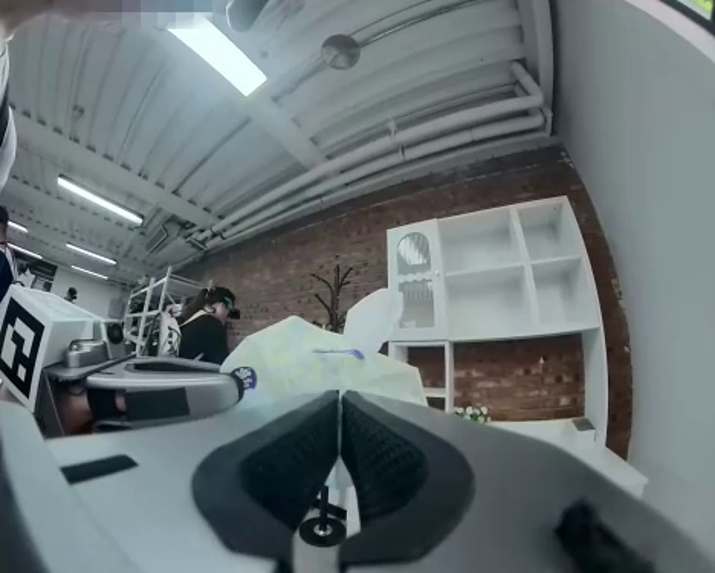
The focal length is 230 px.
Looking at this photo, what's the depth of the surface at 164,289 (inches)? 91.9in.
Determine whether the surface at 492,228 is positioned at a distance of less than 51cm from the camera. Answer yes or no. No.
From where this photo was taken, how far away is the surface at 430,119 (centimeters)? 155.5cm.
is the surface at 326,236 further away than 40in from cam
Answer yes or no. Yes.
